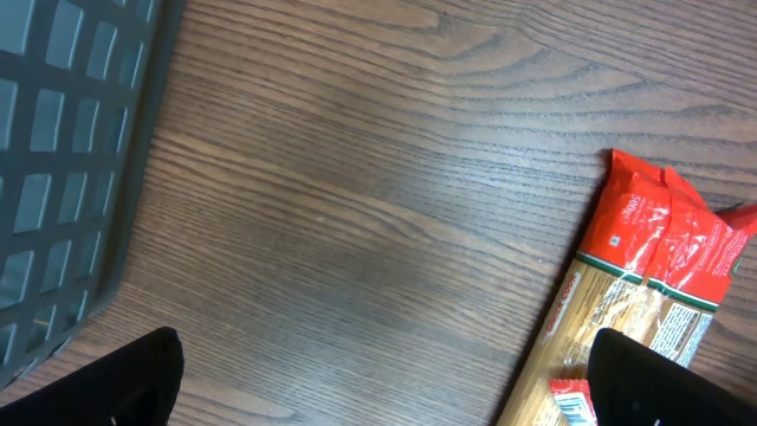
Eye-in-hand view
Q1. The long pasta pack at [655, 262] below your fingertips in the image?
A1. no

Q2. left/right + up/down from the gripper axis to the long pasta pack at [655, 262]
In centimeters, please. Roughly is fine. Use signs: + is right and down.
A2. (16, 5)

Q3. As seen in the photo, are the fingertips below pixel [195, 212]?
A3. yes

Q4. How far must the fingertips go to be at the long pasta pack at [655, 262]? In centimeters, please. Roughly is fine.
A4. 20

